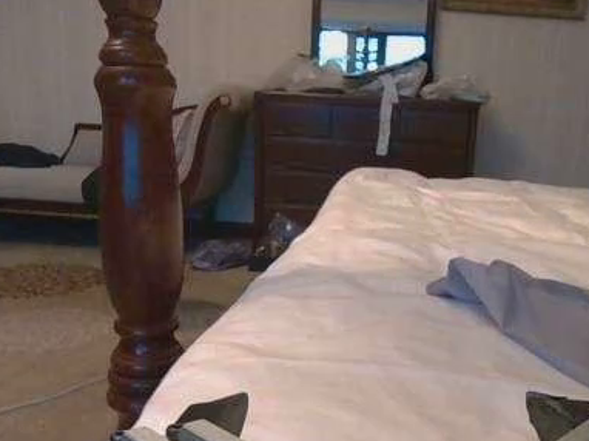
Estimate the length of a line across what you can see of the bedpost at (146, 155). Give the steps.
Actual span ≈ 7.8 cm
Opposite edges: (103, 158), (173, 154)
Span in pixels = sqrt((173 - 103)^2 + (158 - 154)^2) = 70 px
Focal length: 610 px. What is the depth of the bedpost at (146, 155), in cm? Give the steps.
Depth = focal length * actual span / span in pixels = 610 * 7.8 / 70 = 68.0 cm
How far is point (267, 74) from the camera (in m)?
3.58
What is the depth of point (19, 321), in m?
2.19
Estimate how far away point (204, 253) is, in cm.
317.1
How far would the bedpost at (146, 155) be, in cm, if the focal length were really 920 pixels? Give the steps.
Depth = focal length * actual span / span in pixels = 920 * 7.8 / 70 = 102.5 cm
